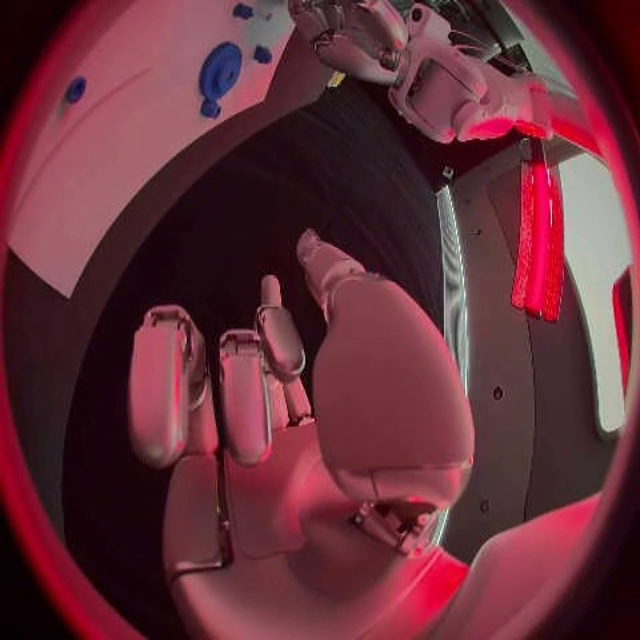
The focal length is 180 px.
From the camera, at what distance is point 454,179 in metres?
1.875
